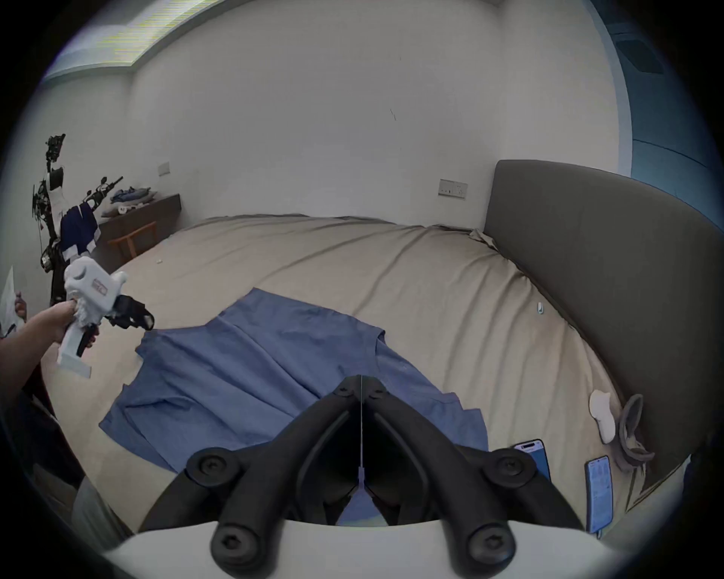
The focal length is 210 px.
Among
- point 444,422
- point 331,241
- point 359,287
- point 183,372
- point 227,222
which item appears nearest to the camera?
point 444,422

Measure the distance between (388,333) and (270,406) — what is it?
0.268 meters

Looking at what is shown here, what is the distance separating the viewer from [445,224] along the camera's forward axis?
124.3 centimetres

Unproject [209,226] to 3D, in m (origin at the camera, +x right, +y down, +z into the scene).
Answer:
(-0.969, -0.403, 1.106)

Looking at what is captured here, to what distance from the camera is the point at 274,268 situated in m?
0.656

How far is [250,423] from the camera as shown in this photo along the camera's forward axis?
0.251 meters

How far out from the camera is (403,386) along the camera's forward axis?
32.1 centimetres

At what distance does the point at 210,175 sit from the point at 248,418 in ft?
5.346

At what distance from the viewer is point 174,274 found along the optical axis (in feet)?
1.969

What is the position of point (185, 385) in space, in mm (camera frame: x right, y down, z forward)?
(-318, 171, 276)

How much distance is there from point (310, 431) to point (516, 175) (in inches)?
48.09

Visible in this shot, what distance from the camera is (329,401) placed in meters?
0.085

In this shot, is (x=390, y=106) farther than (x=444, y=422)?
Yes

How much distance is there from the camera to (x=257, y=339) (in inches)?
15.66

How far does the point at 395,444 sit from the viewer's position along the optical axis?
0.063 metres

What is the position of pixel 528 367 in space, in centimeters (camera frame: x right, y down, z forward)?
(35.4, 16.5, 34.7)

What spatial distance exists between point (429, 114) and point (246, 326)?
1.320 metres

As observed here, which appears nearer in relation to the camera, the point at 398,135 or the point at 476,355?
the point at 476,355

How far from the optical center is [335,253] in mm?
781

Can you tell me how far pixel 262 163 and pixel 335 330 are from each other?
4.116 feet

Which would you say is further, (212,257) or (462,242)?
(462,242)

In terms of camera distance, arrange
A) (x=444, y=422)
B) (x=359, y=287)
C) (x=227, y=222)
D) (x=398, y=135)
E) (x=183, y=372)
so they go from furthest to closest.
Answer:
1. (x=227, y=222)
2. (x=398, y=135)
3. (x=359, y=287)
4. (x=183, y=372)
5. (x=444, y=422)

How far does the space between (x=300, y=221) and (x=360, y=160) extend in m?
0.495
